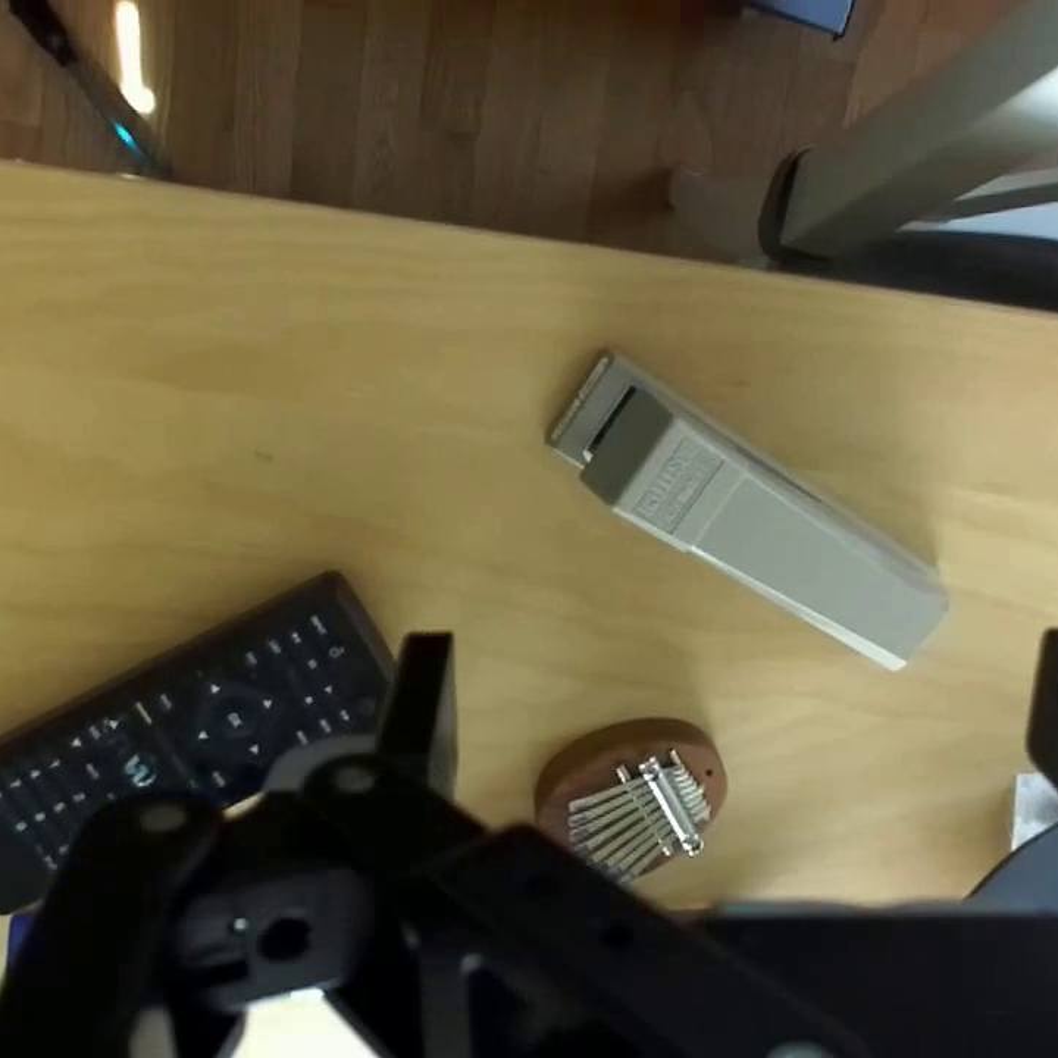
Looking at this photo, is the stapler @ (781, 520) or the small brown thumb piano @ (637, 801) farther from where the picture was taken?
small brown thumb piano

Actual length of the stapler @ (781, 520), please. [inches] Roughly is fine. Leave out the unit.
5

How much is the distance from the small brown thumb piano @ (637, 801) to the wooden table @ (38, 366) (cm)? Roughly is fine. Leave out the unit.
24

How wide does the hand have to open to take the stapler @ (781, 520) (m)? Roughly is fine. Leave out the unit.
0.03

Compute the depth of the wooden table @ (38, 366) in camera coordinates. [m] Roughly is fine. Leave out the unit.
0.34

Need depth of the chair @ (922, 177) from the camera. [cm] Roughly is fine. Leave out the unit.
45

